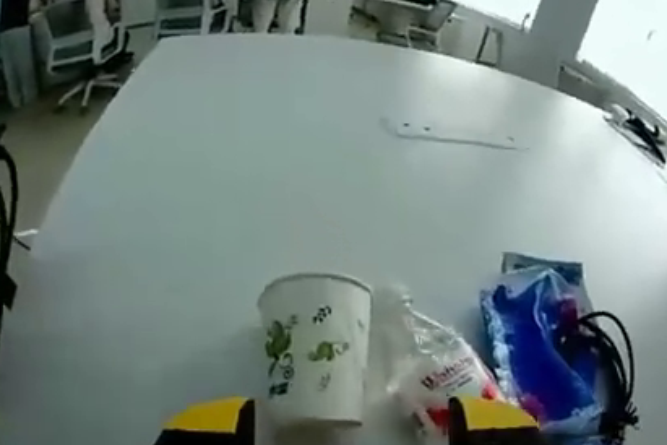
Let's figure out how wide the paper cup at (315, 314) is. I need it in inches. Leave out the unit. 2.2
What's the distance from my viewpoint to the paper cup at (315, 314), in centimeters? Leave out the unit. 17.8
